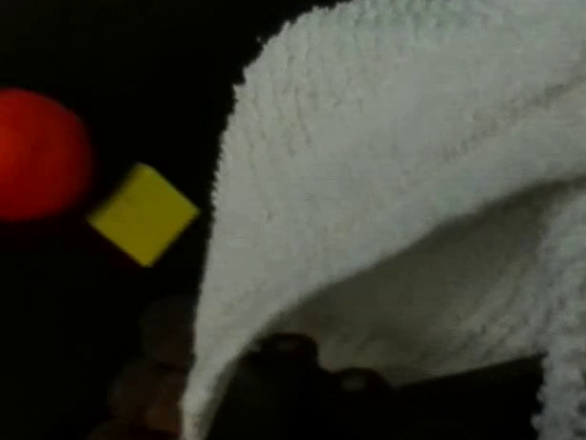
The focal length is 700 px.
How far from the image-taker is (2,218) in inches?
11.13

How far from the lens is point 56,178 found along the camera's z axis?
28.0 centimetres

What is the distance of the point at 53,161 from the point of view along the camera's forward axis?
0.277 m

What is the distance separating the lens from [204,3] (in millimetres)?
292

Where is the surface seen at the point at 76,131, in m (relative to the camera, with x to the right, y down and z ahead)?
(-0.079, -0.033, 0.282)

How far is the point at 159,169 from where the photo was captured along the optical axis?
30.0 cm

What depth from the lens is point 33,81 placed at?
277mm

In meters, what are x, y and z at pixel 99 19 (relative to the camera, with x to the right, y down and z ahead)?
(-0.070, -0.074, 0.279)

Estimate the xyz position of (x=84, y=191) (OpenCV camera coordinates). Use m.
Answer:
(-0.079, -0.011, 0.290)

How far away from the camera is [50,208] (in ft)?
0.932

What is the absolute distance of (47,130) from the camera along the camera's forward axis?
10.80 inches

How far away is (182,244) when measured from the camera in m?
0.310
